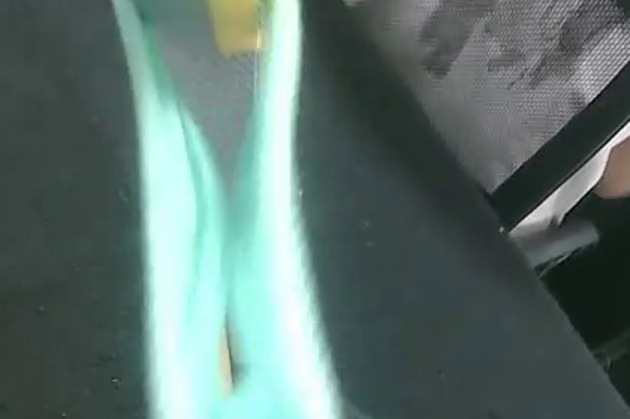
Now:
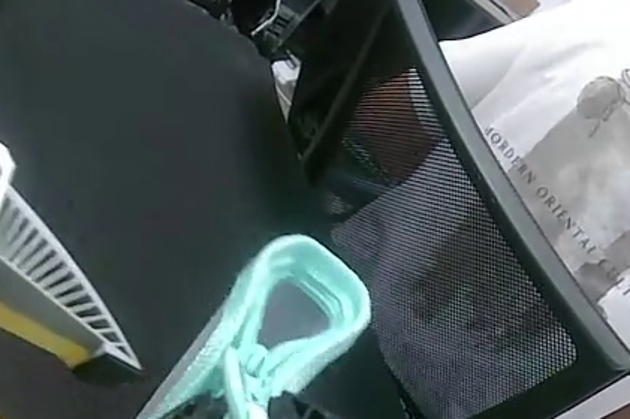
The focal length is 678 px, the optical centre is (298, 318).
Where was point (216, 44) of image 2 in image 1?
out of view
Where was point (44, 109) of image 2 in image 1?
out of view
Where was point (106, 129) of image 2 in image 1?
out of view
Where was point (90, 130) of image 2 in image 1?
out of view
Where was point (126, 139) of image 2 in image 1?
out of view
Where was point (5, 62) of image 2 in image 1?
out of view
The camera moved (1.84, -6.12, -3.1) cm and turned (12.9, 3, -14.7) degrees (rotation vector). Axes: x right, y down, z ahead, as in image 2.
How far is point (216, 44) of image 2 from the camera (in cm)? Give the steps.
Same point in image 1: out of view, so can't triangulate
Estimated depth ~ 74.6 cm
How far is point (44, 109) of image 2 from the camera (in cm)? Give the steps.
Same point in image 1: out of view, so can't triangulate
Estimated depth ~ 50.1 cm
